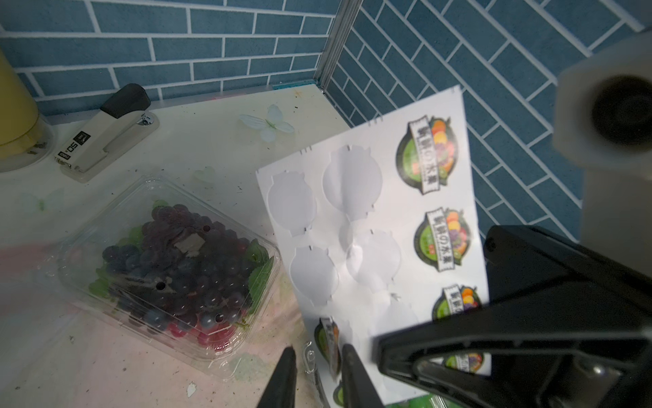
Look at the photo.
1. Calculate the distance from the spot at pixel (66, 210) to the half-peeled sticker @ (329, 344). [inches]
15.0
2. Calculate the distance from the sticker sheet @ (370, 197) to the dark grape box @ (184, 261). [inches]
9.0
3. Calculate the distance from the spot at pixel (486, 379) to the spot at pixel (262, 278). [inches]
8.6
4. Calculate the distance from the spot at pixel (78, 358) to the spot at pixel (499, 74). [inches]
27.7
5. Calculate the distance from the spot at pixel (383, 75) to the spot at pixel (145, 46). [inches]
18.7
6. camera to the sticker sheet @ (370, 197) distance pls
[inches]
3.3
